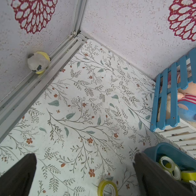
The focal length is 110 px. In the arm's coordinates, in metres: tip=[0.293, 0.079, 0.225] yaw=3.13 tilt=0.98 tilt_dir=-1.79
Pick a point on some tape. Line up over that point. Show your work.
Tape: pixel (100, 186)
Going straight down, the gripper lands at: (63, 158)
Gap right in the picture ~ 0.097 m
Gap up in the picture ~ -0.057 m
Picture right, in the arm's axes = (cos(yaw), sin(yaw)) = (cos(3.13), sin(3.13)) = (-1.000, 0.012)
Picture up, in the arm's axes = (-sin(yaw), cos(yaw)) = (-0.012, -1.000)
Move = gap right * picture right + gap up * picture up = 0.097 * (-1.000, 0.012) + (-0.057) * (-0.012, -1.000) = (-0.096, 0.058) m
Target = tip + move = (0.293, 0.079) + (-0.096, 0.058) = (0.197, 0.137) m
Distance to move = sqrt((-0.096)**2 + 0.058**2) = 0.112 m
Lined up to begin with (within 0.02 m)? 0.112 >= 0.02, so no
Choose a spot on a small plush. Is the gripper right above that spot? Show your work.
Small plush: pixel (38, 62)
Going straight down, the gripper lands at: (63, 158)
Gap right in the picture ~ -0.105 m
Gap up in the picture ~ 0.252 m
Picture right, in the arm's axes = (cos(yaw), sin(yaw)) = (cos(3.13), sin(3.13)) = (-1.000, 0.012)
Picture up, in the arm's axes = (-sin(yaw), cos(yaw)) = (-0.012, -1.000)
Move = gap right * picture right + gap up * picture up = -0.105 * (-1.000, 0.012) + 0.252 * (-0.012, -1.000) = (0.102, -0.253) m
Target = tip + move = (0.293, 0.079) + (0.102, -0.253) = (0.395, -0.174) m
Distance to move = sqrt(0.102**2 + (-0.253)**2) = 0.273 m
Lined up (within 0.02 m)? 0.273 >= 0.02, so no
